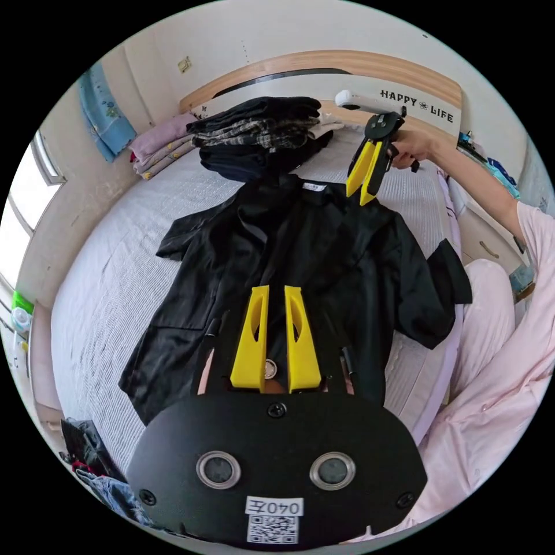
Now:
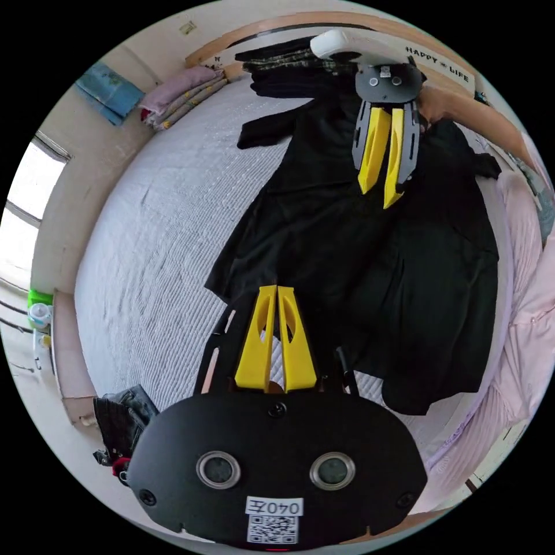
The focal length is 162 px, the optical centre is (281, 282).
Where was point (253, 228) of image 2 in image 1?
[142, 357]
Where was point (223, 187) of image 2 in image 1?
[139, 300]
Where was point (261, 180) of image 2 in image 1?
[158, 307]
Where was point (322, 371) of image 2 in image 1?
on the gripper
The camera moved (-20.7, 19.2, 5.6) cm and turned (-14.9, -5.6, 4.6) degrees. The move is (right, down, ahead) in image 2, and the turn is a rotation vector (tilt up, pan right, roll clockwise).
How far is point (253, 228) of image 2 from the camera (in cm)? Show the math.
Match in image 1: (142, 357)
Lens distortion: too large to triangulate
Depth: about 24.8 cm
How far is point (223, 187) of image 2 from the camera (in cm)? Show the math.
Match in image 1: (139, 300)
Lens distortion: too large to triangulate
Depth: about 30.8 cm
